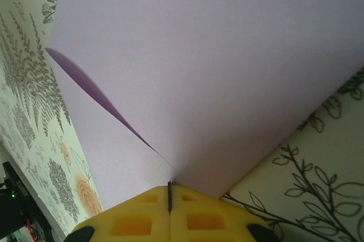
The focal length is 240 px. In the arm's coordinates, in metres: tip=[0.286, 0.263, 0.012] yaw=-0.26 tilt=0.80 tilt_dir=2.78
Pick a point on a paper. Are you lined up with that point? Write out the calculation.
Paper: at (215, 49)
Spot straight below the gripper: (173, 195)
Gap right in the picture ~ 0.017 m
Gap up in the picture ~ 0.057 m
Picture right, in the arm's axes = (cos(yaw), sin(yaw)) = (cos(-0.26), sin(-0.26)) = (0.966, -0.257)
Picture up, in the arm's axes = (-sin(yaw), cos(yaw)) = (0.257, 0.966)
Move = gap right * picture right + gap up * picture up = 0.017 * (0.966, -0.257) + 0.057 * (0.257, 0.966) = (0.031, 0.051) m
New position = tip + move = (0.286, 0.263) + (0.031, 0.051) = (0.317, 0.314) m
Length of the move = sqrt(0.031**2 + 0.051**2) = 0.060 m
Lined up (within 0.02 m)? 0.060 >= 0.02, so no
